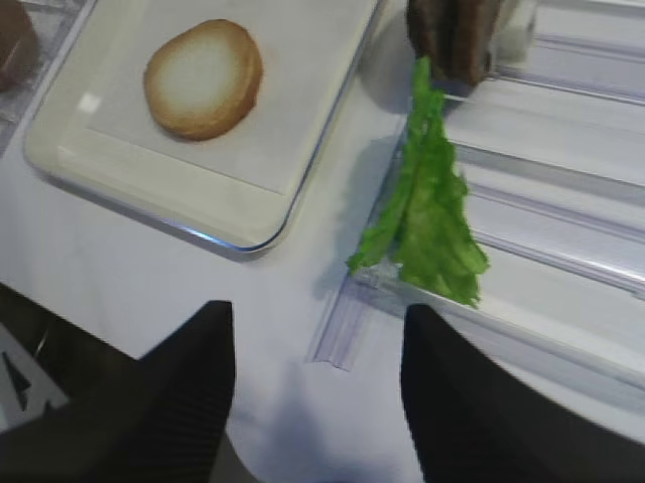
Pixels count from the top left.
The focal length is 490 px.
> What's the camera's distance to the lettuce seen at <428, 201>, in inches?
Approximately 9.2 in.
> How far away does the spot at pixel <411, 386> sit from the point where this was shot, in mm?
Approximately 111 mm.
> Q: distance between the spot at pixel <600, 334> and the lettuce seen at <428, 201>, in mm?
Approximately 119 mm.
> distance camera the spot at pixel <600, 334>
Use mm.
Approximately 258 mm.
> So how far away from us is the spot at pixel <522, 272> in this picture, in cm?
Approximately 27.9 cm.
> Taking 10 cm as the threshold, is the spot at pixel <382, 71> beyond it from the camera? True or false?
True.
